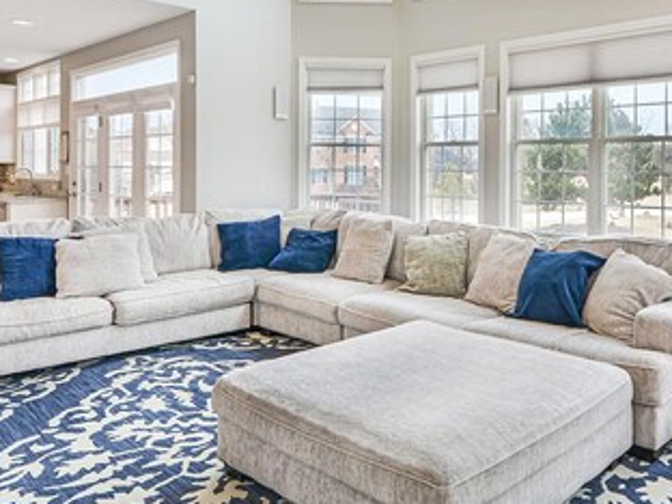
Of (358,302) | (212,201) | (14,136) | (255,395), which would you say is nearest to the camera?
(255,395)

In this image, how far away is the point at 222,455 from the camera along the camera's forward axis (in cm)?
282

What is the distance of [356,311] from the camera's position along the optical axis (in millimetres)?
4072

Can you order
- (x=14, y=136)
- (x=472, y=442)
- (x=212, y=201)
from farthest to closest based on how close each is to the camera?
(x=14, y=136)
(x=212, y=201)
(x=472, y=442)

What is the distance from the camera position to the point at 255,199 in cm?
617

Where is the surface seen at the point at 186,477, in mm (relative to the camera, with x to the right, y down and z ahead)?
(-560, 879, 2864)

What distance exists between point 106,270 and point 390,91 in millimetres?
2884

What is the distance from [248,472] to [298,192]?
3910 mm

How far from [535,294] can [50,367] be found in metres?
2.89

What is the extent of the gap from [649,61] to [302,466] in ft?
11.4

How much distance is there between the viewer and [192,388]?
3893mm

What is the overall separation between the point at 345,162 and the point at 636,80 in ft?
9.57

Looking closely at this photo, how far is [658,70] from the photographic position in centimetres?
401

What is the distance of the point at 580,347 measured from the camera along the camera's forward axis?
2908 millimetres

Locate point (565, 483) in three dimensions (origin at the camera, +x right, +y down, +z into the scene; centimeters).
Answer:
(83, 82, 229)

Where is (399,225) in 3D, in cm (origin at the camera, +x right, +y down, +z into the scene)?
(49, -21, 481)

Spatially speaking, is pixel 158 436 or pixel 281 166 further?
pixel 281 166

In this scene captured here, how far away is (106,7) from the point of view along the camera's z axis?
225 inches

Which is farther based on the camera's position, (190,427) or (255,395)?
(190,427)

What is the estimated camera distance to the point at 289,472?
7.98ft

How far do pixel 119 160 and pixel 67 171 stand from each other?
51.0 inches

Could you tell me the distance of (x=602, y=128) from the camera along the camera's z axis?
444cm

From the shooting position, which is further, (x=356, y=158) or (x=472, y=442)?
(x=356, y=158)
